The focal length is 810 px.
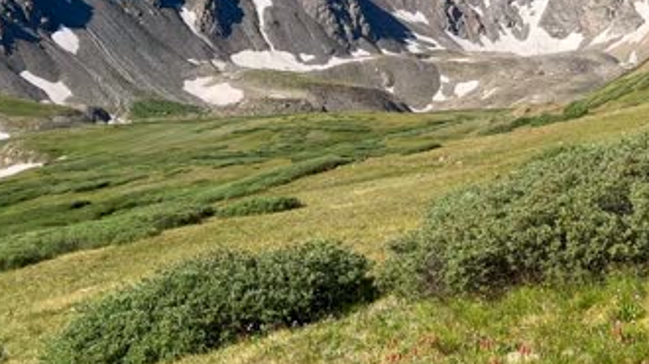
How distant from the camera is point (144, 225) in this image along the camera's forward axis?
57.4 metres

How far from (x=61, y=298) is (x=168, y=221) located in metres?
22.5

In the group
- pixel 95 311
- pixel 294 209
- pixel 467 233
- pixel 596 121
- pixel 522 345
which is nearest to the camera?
pixel 522 345

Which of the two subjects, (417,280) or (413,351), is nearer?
(413,351)

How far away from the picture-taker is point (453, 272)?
53.7 feet

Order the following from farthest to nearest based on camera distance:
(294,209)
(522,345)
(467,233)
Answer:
(294,209)
(467,233)
(522,345)

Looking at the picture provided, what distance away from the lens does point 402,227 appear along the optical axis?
33371 millimetres

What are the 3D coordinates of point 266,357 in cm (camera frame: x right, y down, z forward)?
(-106, 344, 1706)

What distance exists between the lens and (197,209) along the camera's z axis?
6243 cm

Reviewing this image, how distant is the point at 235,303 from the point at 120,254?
29721mm

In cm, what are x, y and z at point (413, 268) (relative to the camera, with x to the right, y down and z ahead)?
(201, 187, 1797)

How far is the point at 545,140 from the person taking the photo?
62.3 metres

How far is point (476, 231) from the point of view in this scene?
55.4 feet

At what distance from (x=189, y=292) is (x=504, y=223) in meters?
8.77

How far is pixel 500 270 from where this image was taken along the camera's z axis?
16279 millimetres

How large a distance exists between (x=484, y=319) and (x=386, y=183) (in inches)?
1773

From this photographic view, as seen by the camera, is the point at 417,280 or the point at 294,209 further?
the point at 294,209

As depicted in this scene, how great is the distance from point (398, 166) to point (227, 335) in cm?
5664

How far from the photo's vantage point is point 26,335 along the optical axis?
29360 millimetres

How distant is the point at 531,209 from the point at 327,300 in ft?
20.4

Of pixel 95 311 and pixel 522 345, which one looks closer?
pixel 522 345

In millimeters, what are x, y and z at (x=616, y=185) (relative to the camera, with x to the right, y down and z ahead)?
(5980, 112, 16038)

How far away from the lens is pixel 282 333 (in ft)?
62.3
